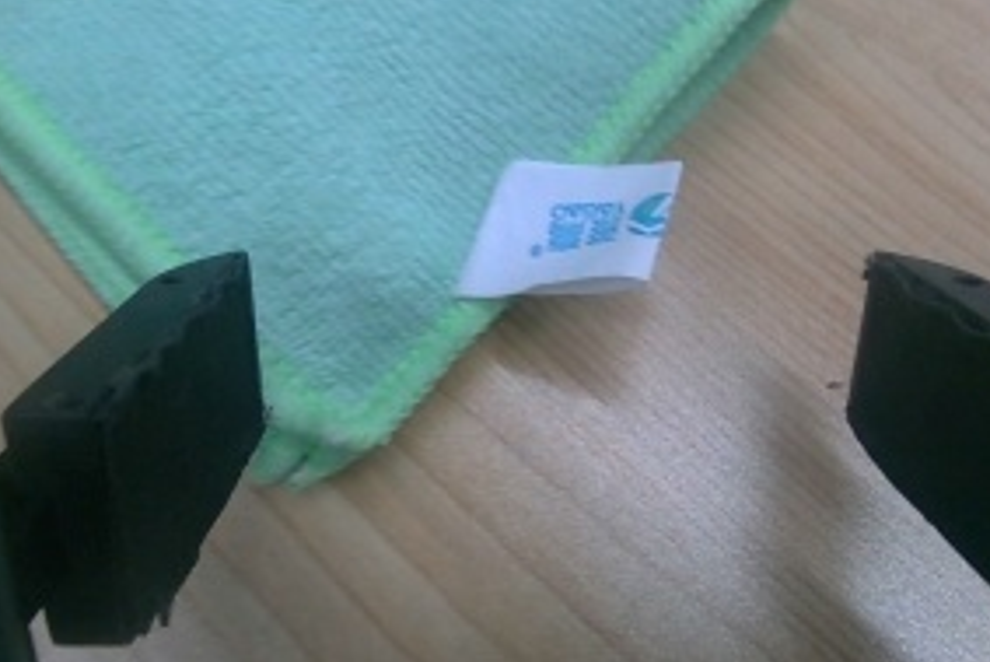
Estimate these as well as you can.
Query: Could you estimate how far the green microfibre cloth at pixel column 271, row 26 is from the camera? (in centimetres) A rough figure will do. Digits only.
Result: 13
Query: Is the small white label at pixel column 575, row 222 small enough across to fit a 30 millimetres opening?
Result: Yes.
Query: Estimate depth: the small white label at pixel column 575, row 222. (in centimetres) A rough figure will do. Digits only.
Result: 11
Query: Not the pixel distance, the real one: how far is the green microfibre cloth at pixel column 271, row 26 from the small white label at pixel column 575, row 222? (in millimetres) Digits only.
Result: 66
